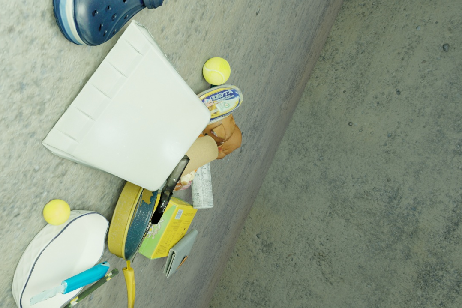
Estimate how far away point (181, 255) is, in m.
1.119
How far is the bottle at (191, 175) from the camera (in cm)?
96.6
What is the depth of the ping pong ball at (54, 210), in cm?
60.8
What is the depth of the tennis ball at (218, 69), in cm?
92.8
